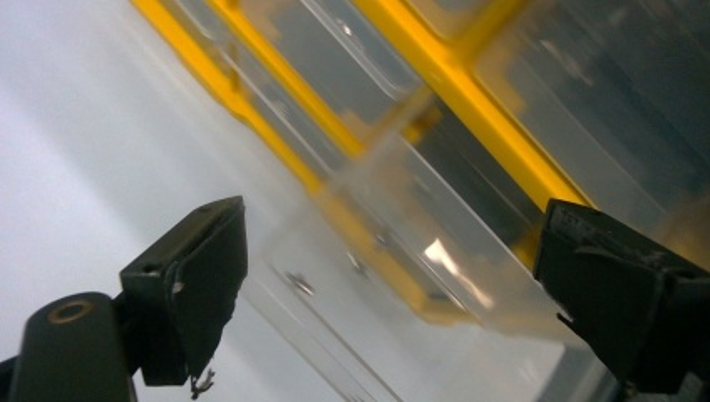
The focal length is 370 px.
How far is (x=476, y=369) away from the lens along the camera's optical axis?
1.083ft

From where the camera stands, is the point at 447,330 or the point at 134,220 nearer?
the point at 134,220

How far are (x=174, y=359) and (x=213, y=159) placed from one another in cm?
26.9

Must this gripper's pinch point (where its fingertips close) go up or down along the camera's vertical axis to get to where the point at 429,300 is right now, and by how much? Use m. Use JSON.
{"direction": "down", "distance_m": 0.077}

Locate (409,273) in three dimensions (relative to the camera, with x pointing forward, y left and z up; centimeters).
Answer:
(30.4, -4.6, -6.1)

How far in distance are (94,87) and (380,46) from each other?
0.908 feet

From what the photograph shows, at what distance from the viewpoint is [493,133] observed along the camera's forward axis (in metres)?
0.13

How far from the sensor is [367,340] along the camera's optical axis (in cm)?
31.1

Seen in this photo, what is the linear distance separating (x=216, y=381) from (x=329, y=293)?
0.11 m

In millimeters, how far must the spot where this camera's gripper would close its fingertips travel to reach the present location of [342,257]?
215

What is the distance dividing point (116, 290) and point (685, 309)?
0.32m

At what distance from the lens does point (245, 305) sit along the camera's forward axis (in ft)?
0.96

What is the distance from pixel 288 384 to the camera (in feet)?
0.94

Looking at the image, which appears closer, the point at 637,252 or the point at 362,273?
the point at 637,252

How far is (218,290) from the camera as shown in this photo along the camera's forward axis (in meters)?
0.08

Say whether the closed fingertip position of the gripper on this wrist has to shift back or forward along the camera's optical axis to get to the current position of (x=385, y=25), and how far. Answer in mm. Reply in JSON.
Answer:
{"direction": "forward", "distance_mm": 20}

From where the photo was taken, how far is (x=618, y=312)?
7.0 centimetres

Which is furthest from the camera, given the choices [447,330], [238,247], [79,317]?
[447,330]

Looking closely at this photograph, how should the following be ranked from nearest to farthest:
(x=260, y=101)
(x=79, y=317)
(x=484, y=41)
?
(x=79, y=317) → (x=484, y=41) → (x=260, y=101)

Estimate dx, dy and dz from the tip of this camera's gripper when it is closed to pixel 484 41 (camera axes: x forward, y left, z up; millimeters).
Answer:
(4, -33, 58)

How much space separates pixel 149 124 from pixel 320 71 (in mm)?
187

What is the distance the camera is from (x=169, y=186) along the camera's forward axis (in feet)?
0.98

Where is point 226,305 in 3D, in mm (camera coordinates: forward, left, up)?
(85, 30, -25)

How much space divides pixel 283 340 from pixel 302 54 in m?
0.22

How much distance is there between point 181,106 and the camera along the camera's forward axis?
31.5cm

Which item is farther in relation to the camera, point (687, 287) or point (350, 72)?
point (350, 72)

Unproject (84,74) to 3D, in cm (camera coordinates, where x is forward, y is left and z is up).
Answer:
(29.9, 22.3, 10.4)
